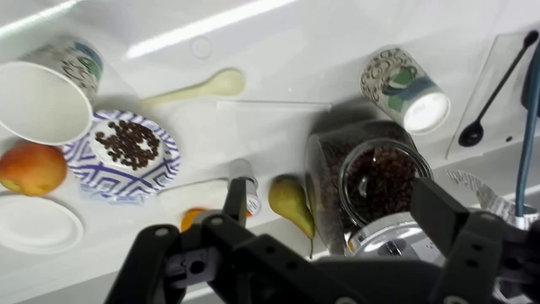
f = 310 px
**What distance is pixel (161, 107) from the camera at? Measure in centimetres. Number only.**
44

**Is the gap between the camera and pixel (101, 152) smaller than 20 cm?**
no

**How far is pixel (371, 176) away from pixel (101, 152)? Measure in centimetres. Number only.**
39

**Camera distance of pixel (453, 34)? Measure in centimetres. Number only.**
44

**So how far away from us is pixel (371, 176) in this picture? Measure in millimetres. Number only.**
402

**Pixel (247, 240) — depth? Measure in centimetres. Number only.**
10

